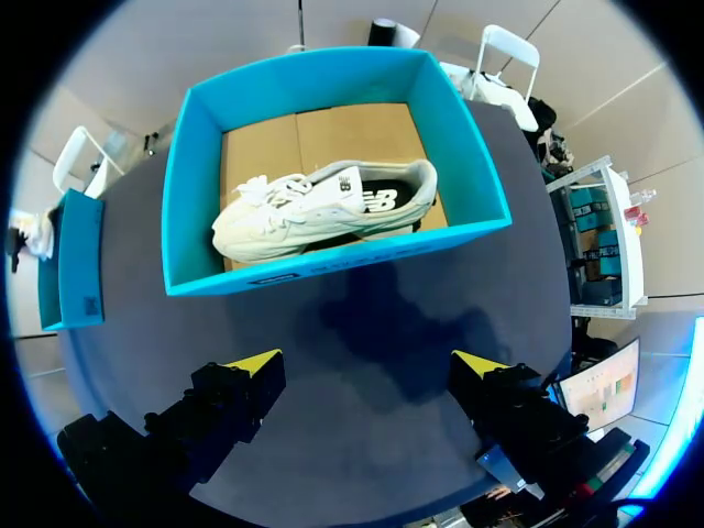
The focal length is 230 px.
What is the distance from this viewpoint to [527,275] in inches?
14.60

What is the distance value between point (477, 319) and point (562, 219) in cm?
122.2

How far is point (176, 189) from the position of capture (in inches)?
7.41

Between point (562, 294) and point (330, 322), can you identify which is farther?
point (562, 294)

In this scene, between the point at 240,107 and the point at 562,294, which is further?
the point at 562,294

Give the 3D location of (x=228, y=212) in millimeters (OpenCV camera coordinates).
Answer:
(-176, -73, 248)

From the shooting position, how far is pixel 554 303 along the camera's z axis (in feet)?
1.242

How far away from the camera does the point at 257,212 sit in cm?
23.7

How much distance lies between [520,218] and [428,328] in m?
0.289

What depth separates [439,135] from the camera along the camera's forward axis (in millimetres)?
299

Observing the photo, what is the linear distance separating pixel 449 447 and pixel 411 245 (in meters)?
0.393

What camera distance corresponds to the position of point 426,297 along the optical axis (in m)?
0.341

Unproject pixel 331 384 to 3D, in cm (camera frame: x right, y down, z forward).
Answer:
(-5.4, 17.0, 31.3)

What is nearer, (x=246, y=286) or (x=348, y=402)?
(x=246, y=286)

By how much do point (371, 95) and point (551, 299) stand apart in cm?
54.1

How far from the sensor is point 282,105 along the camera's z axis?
0.298 m

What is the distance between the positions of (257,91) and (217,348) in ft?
1.336

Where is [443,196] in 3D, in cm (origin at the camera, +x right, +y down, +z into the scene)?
(12.1, -11.8, 34.1)

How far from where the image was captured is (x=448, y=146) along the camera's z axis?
0.288 meters

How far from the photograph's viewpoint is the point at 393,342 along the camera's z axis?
0.330 metres

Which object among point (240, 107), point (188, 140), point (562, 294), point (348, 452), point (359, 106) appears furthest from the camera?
point (562, 294)

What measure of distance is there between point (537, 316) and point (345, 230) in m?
0.409

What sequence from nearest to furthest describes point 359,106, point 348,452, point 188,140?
point 188,140 → point 348,452 → point 359,106
